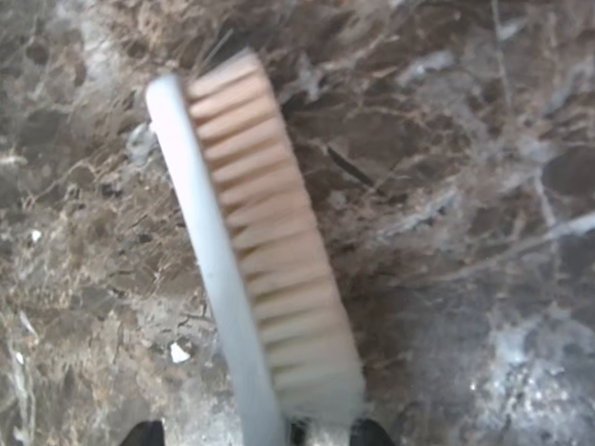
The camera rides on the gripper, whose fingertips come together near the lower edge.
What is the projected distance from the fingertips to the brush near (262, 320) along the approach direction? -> 0.02 m forward.
